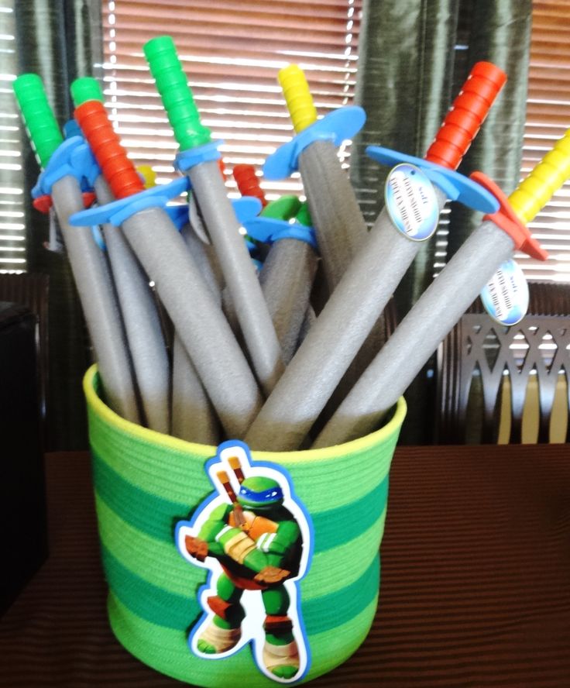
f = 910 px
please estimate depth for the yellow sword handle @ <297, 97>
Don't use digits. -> Ninety-two centimetres
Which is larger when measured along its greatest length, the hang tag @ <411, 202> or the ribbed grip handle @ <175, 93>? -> The ribbed grip handle
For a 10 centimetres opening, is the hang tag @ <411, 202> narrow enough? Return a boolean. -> True
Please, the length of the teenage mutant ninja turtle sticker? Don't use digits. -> Twenty centimetres
